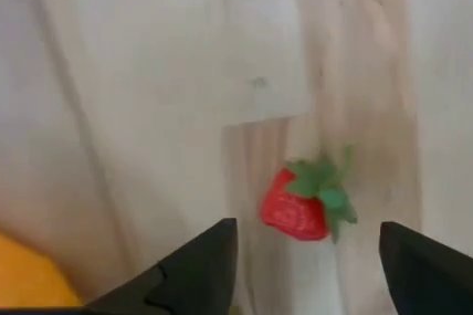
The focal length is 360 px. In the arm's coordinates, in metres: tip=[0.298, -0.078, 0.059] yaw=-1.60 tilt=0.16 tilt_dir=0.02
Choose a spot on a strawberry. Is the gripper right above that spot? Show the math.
Strawberry: pixel (307, 206)
Where the gripper would land: (304, 208)
Error right in the image ≈ 0.001 m
Error up in the image ≈ 0.000 m
Image right, in the arm's axes = (cos(yaw), sin(yaw)) = (cos(-1.60), sin(-1.60)) = (-0.029, -1.000)
Image up, in the arm's axes = (-sin(yaw), cos(yaw)) = (1.000, -0.029)
Move = error right * image right + error up * image up = 0.001 * (-0.029, -1.000) + 0.000 * (1.000, -0.029) = (0.000, -0.001) m
Target = tip + move = (0.298, -0.078) + (0.000, -0.001) = (0.298, -0.079) m
Length of the move = sqrt(0.000^2 + (-0.001)^2) = 0.001 m
Lined up (within 0.02 m)? 0.001 < 0.02, so yes
